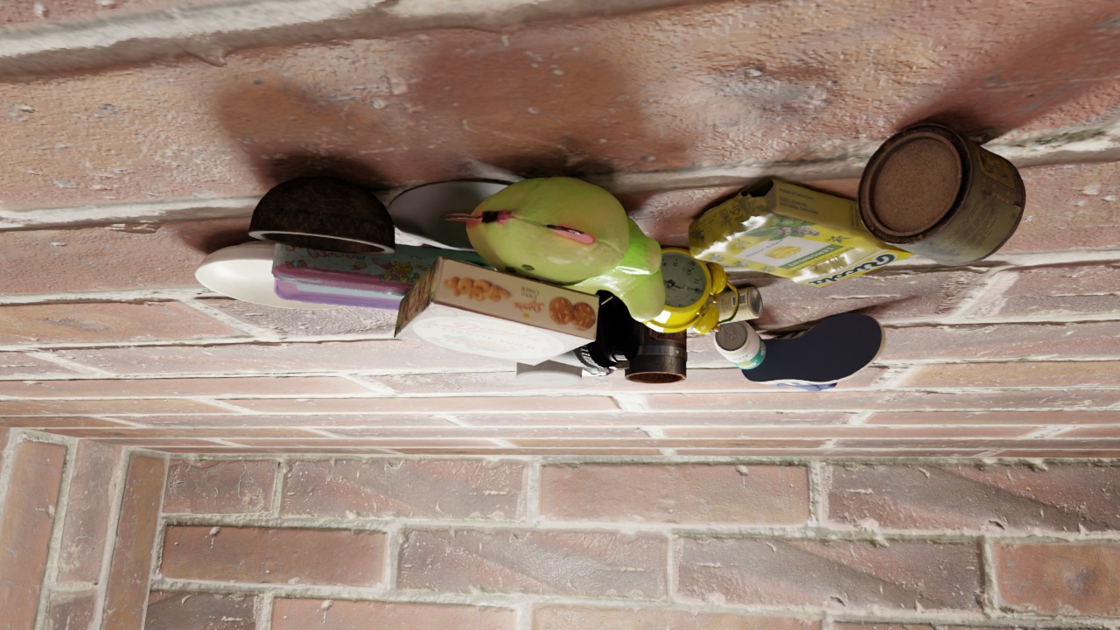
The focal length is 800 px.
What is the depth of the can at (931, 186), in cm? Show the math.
Opposite edges: (868, 161), (1013, 233)
Physical span ≈ 12.0 cm
Apparent span = √((1013 - 868)² + (233 - 161)²) = 162 px
Depth = focal length · physical span / apparent span = 800 · 12.0 / 162 = 59.3 cm
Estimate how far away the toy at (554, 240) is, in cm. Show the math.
Opposite edges: (446, 217), (664, 295)
Physical span ≈ 20.2 cm
Apparent span = √((664 - 446)² + (295 - 217)²) = 232 px
Depth = focal length · physical span / apparent span = 800 · 20.2 / 232 = 69.7 cm
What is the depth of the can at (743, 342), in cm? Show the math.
Opposite edges: (714, 345), (765, 345)
Physical span ≈ 7.0 cm
Apparent span = 765 - 714 = 51 px
Depth = focal length · physical span / apparent span = 800 · 7.0 / 51 = 109.8 cm
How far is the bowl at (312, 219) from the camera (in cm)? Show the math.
Opposite edges: (252, 212), (394, 231)
Physical span ≈ 12.3 cm
Apparent span = √((394 - 252)² + (231 - 212)²) = 143 px
Depth = focal length · physical span / apparent span = 800 · 12.3 / 143 = 68.8 cm
